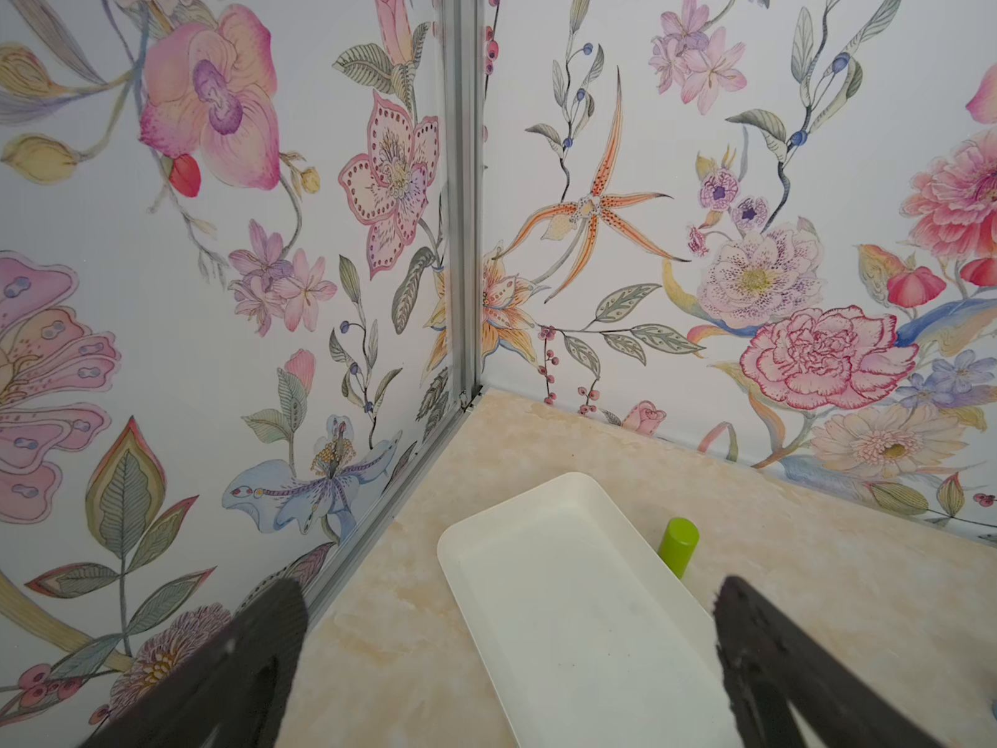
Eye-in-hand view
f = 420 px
Swinging the camera to the left, is the small green cylinder near column 682, row 533 lost from view earlier or later than the middle of the current shot? earlier
Turn this picture through a half turn: is the small green cylinder near column 682, row 533 then on the right or left of it? left
